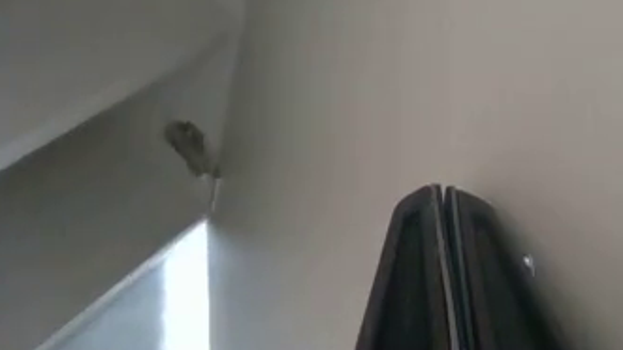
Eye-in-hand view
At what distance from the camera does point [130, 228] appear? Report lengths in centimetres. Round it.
The depth is 69 centimetres.
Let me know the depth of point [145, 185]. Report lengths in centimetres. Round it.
That's 72 centimetres.
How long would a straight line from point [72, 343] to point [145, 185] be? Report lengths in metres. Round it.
Approximately 0.19 metres.
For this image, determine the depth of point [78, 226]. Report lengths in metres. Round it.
Approximately 0.68 metres.
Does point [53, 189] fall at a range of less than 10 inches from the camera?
No
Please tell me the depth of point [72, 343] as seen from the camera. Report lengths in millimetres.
About 709 millimetres from the camera.
